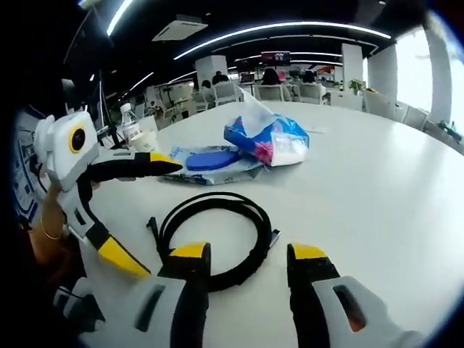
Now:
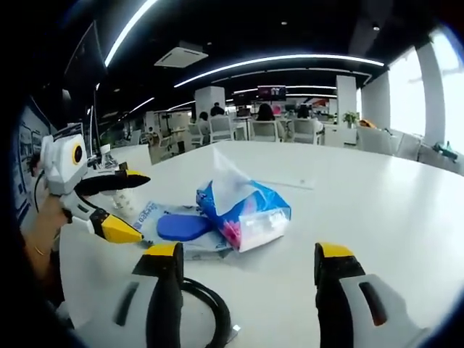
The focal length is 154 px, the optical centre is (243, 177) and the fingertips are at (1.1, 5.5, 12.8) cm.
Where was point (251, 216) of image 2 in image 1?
[280, 135]
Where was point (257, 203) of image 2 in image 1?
[282, 126]
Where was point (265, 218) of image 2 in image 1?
[290, 141]
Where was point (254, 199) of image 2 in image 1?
[280, 124]
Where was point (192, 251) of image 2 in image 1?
[224, 174]
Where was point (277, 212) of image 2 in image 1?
[298, 138]
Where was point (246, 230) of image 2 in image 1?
[276, 145]
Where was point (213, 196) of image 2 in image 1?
[243, 126]
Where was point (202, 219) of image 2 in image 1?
[229, 152]
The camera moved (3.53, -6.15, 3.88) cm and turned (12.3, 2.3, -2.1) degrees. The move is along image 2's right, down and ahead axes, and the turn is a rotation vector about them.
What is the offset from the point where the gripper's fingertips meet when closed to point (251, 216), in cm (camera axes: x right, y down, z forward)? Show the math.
Same point in image 1: (280, 135)
Lens distortion: small
With the camera's turn undone = (280, 135) rotated by (-12.3, -2.3, 2.1) degrees = (273, 170)
Disparity in y = 170 - 216 = -46 px
Pixels from centre = 170 - 177 = -7 px
Depth = (focal length * move down - pixels from centre * move ahead) / disparity = (154 * (-6.15) - (-7) * 3.88) / (-46) = (-947.1 - (-27.16)) / (-46) = -919.94 / (-46) = 20.0 cm
Right of the camera ≈ 1.1 cm
Down from the camera ≈ 5.3 cm
Offset = (right, down, depth) - fingertips = (1.1, 5.3, 20.0) - (1.1, 5.5, 12.8) = (0.0, -0.2, 7.2) cm
If I closed now, would that point be between the fingertips? no
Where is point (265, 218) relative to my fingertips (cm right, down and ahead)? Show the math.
Same point in image 1: (290, 141)
Lens distortion: too large to triangulate
Estimated depth ≈ 20.1 cm
Right of the camera ≈ 3.0 cm
Down from the camera ≈ 5.6 cm
Offset = (right, down, depth) - fingertips = (3.0, 5.6, 20.1) - (1.1, 5.5, 12.8) = (1.9, 0.1, 7.3) cm
If I closed now, would that point be between the fingertips? no
